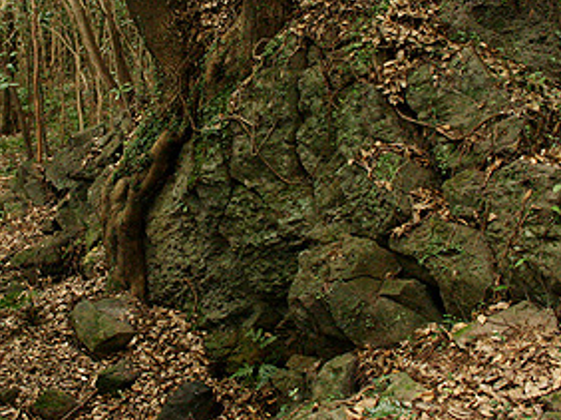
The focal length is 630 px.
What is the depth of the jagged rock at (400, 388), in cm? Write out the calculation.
Edge pixels: (382, 388), (425, 388)
Actual size ≈ 29.0 cm
Apparent size = 425 - 382 = 43 px
Distance = focal length × actual size / apparent size = 630 × 29.0 / 43 = 424.9 cm
